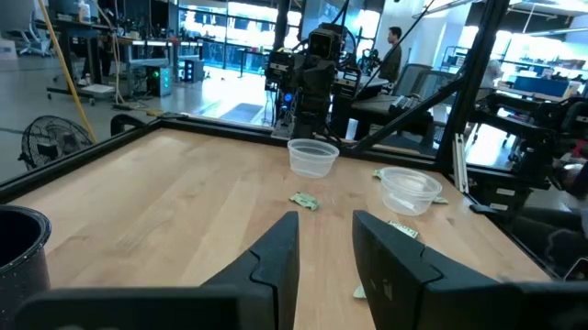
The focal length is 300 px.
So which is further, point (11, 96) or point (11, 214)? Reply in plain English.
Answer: Point (11, 96), by depth.
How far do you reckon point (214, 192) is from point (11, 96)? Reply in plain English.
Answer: Around 15.8 ft, point to point.
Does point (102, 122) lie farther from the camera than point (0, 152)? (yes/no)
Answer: Yes
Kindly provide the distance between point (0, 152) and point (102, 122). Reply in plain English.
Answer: ~3.9 ft
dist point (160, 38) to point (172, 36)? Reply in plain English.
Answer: Somewhere around 0.6 ft.
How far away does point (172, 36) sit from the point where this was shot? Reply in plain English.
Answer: Depth: 14.6 ft.
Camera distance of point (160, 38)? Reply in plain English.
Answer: It's 14.3 ft away.
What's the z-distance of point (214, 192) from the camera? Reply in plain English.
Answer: Close to 1.6 ft.
